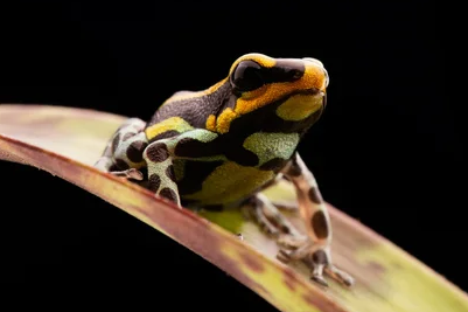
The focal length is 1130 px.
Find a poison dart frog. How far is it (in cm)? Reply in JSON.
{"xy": [238, 152], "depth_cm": 7.3}
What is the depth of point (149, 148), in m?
0.07
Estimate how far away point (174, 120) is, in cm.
7.5
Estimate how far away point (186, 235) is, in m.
0.05
